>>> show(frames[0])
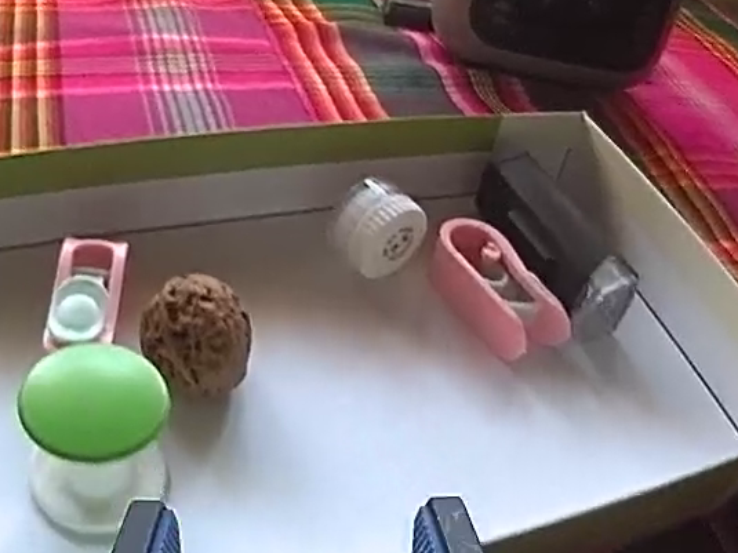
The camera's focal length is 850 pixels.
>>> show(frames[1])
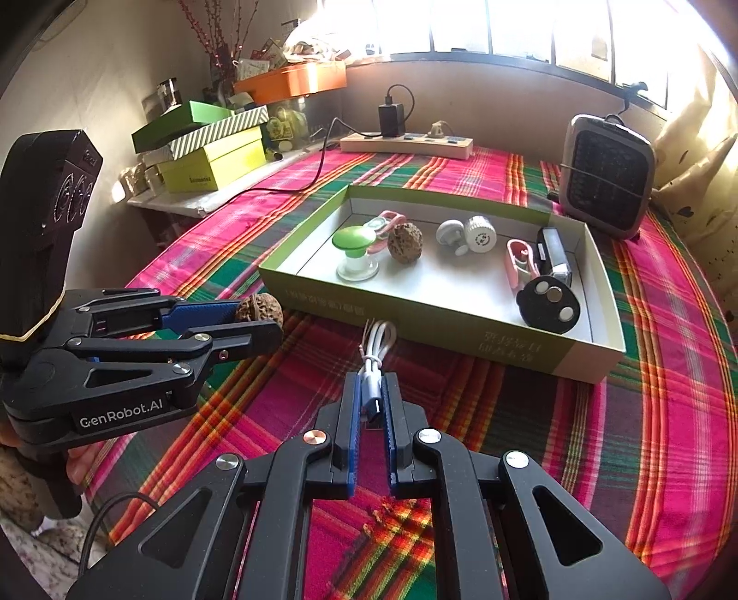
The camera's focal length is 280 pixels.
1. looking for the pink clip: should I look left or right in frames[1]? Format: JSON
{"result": "right"}
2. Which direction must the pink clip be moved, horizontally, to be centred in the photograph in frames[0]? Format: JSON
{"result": "right"}
